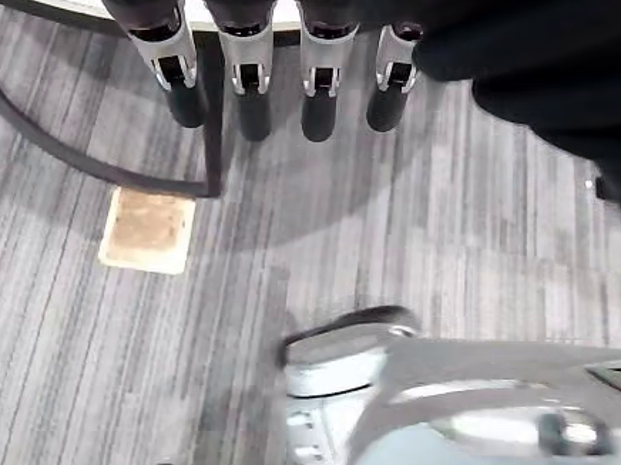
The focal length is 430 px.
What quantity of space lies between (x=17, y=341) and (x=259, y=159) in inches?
15.75

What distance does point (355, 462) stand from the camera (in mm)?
195

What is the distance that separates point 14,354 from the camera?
529 mm

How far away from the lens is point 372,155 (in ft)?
2.235

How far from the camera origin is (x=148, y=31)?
10.9 centimetres

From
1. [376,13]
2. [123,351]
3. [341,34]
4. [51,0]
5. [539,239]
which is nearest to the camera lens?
[376,13]

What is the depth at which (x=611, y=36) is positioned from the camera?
0.069m

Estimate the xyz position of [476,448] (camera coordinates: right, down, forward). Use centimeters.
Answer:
(5.9, 7.7, 15.5)

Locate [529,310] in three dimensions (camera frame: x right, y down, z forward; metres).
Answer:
(0.336, 0.121, 0.674)

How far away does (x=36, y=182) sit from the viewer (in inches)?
22.60

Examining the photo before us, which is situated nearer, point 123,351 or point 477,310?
point 123,351

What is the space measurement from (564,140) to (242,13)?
0.265ft

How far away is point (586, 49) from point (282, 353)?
1.850ft

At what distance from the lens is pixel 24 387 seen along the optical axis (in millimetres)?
525

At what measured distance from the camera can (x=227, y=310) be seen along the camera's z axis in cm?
59.3

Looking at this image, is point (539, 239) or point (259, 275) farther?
point (539, 239)

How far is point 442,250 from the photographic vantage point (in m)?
0.665

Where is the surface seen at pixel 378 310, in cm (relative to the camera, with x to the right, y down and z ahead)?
(9.8, 11.4, 62.6)

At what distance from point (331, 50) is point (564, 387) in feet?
0.492

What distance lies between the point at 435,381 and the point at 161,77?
177 millimetres

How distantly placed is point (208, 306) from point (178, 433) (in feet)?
0.546

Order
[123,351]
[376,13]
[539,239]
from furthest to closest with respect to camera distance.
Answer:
[539,239] → [123,351] → [376,13]

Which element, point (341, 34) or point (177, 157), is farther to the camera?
point (177, 157)
